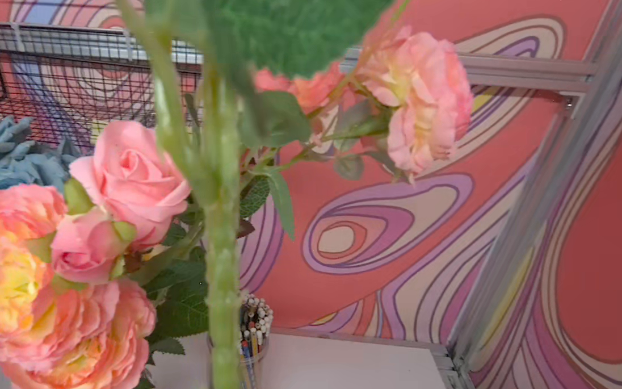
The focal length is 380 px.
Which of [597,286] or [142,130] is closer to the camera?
[142,130]

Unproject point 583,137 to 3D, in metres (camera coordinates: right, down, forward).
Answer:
(0.344, -0.063, 0.593)

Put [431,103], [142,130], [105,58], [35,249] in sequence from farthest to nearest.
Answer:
[105,58] → [431,103] → [142,130] → [35,249]

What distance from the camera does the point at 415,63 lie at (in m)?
0.227

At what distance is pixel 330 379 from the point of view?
63.3cm

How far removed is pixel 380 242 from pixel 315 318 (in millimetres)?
190

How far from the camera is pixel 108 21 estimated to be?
0.517 m

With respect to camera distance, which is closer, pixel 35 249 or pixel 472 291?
pixel 35 249

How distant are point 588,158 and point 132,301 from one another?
0.606 metres

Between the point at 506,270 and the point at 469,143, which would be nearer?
the point at 469,143

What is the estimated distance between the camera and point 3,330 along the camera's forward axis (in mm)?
137

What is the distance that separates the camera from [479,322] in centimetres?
73.6

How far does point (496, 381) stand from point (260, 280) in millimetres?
433

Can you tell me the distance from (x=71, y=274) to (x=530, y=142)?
2.115ft

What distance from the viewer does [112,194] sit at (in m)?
0.173

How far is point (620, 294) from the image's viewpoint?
506mm

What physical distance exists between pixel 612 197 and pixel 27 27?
779 millimetres

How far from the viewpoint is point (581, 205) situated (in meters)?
0.587

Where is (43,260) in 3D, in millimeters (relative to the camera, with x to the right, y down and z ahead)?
(-114, 25, 141)

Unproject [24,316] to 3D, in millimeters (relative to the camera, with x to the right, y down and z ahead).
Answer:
(-124, 48, 140)

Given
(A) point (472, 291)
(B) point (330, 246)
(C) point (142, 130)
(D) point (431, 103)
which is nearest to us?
(C) point (142, 130)

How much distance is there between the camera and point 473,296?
732 mm

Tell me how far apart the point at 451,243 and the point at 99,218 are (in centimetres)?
64.4
